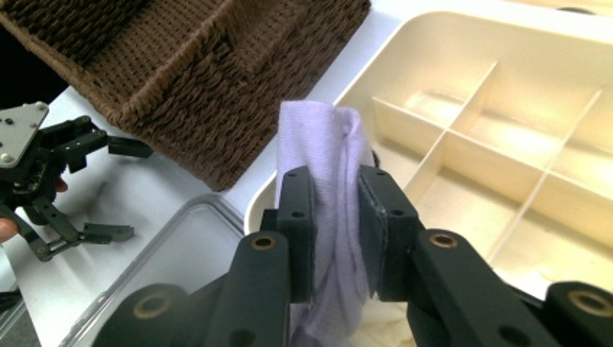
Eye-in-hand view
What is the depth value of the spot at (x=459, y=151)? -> 20.4 centimeters
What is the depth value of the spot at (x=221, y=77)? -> 23.4 centimeters
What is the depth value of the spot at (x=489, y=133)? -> 23.3 centimeters
